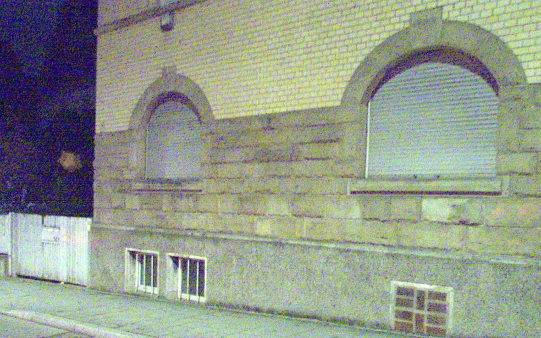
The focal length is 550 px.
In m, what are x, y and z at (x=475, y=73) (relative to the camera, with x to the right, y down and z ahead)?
(2.33, -1.04, 6.44)

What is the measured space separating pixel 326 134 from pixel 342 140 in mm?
248

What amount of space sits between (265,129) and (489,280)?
12.1 ft

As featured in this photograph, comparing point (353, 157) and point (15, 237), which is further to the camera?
point (15, 237)

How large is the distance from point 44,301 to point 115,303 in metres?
1.51

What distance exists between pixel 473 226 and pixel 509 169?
2.28ft

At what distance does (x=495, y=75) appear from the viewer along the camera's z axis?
20.7ft

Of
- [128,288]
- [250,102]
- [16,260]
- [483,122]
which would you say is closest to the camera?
[483,122]

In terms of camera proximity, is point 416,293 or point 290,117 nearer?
point 416,293

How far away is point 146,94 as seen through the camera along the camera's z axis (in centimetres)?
993

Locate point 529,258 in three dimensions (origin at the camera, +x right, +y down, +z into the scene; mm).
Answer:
(2638, 895, 5645)

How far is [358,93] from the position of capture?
708 cm

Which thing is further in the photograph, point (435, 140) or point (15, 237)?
point (15, 237)

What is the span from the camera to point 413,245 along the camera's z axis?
6.51 meters

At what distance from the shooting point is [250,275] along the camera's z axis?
8.03m

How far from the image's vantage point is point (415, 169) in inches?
268

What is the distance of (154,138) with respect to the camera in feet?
33.0

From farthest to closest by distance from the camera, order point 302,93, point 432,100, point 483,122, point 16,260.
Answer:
point 16,260
point 302,93
point 432,100
point 483,122

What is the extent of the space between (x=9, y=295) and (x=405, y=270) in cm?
759

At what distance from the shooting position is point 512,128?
591 centimetres

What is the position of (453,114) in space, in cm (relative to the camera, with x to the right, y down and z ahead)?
(214, -61, 655)

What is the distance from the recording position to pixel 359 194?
7043 mm

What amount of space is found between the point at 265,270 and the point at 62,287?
5437mm
